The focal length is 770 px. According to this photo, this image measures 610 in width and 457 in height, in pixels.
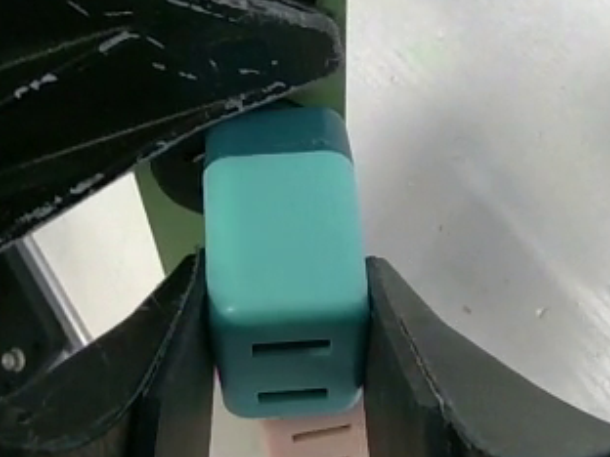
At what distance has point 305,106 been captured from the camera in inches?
5.70

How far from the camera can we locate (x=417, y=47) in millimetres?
305

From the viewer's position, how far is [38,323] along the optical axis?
1.434 ft

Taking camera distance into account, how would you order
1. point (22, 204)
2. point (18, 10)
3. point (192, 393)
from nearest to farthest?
point (192, 393) → point (18, 10) → point (22, 204)

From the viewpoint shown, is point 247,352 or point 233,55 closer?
point 247,352

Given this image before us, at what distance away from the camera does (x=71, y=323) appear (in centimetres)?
43.8

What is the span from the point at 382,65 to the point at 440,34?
0.093 ft

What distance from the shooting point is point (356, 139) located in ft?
1.065

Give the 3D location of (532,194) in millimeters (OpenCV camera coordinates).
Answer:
(84, -13, 285)

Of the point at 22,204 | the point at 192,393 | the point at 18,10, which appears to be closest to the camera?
the point at 192,393

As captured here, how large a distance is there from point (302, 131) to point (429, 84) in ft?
0.592

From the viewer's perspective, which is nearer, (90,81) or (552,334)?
(90,81)

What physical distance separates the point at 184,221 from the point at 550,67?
167 mm

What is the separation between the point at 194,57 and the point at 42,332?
1.153 ft

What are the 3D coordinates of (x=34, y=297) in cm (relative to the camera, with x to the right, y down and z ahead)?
(-15.5, 3.9, 44.2)

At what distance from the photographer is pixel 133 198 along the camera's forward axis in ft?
1.314

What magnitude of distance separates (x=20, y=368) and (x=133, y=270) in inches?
4.21

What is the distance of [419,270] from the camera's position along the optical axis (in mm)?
314

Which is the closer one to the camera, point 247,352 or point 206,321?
point 247,352

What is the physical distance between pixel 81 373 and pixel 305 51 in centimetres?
6.6

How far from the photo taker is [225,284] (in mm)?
121

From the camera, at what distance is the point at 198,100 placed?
0.131 meters

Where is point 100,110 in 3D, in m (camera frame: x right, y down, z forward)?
(-0.034, -0.020, 0.127)
